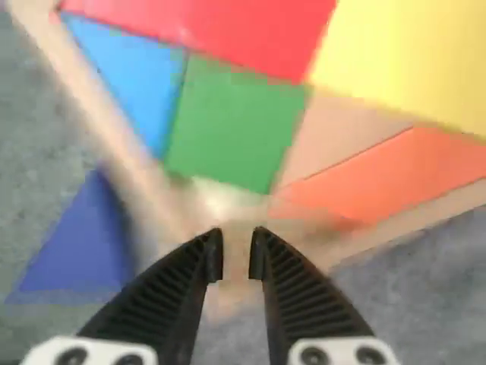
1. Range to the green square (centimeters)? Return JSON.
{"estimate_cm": 10.6}
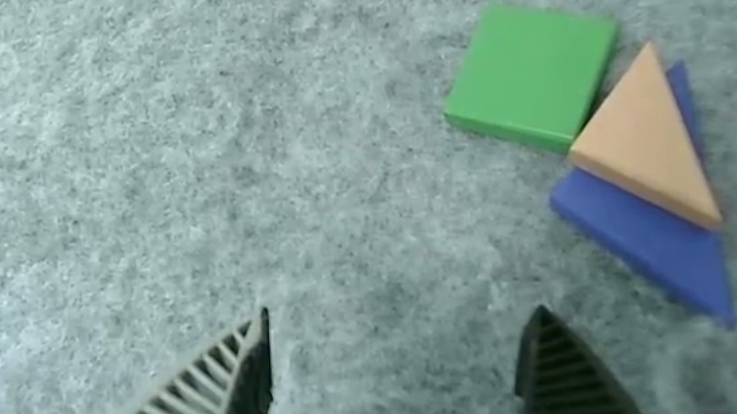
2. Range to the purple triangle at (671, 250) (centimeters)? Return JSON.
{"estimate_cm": 13.9}
